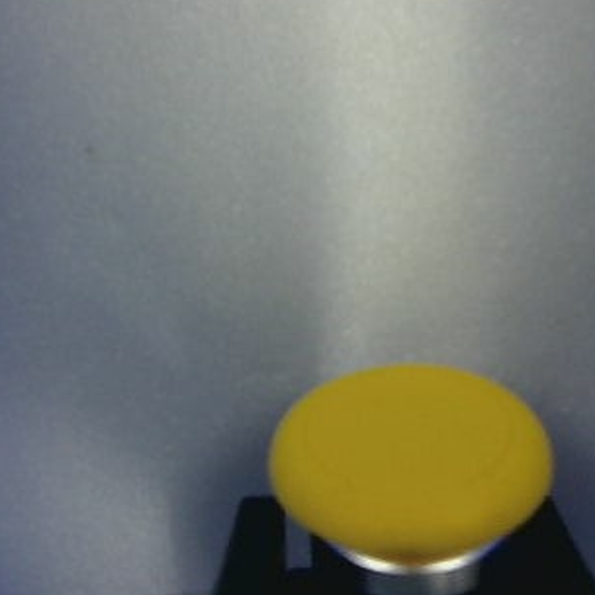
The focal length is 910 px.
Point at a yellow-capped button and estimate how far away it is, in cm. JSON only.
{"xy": [408, 462], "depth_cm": 12.8}
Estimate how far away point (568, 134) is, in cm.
13.9
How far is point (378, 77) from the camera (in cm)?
14.0
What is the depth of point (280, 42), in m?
0.139
